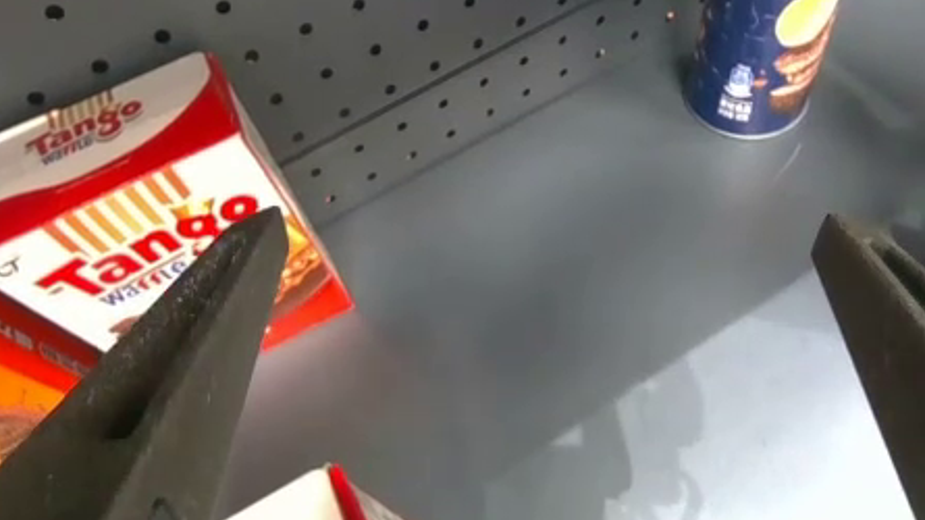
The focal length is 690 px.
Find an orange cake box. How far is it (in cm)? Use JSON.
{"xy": [92, 198], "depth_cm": 22.0}
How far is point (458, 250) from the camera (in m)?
0.355
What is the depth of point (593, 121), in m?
0.388
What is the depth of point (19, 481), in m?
0.069
